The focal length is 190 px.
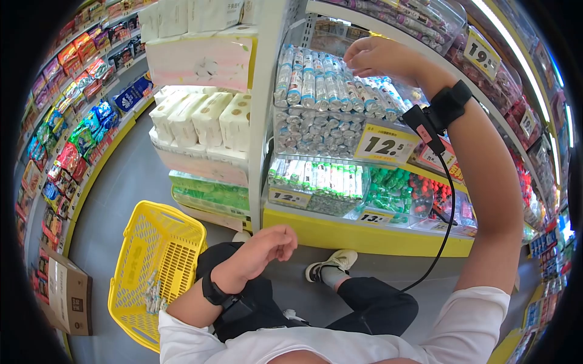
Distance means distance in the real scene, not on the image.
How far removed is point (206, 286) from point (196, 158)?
31.8 centimetres

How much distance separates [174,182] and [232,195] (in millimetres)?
233

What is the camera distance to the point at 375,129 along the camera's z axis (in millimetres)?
224

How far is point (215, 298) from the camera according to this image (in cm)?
24.8

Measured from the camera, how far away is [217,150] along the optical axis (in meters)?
0.406

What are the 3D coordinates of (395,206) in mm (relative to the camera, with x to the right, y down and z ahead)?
(324, 60, 564)

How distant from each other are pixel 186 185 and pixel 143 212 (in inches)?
8.17

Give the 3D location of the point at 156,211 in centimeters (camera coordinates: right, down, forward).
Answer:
(-49.9, 7.8, 51.1)

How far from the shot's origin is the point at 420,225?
588 mm

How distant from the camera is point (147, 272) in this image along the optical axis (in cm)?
52.3

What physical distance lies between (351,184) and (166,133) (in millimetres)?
491

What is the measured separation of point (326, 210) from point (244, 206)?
28.8 cm

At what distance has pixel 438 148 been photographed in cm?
18.4

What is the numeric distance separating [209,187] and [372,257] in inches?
32.58

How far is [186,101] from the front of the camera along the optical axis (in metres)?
0.358

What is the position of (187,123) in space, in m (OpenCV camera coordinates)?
(-0.244, -0.145, 0.340)

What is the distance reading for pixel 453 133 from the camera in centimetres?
15.5

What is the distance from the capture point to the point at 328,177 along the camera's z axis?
0.453 m
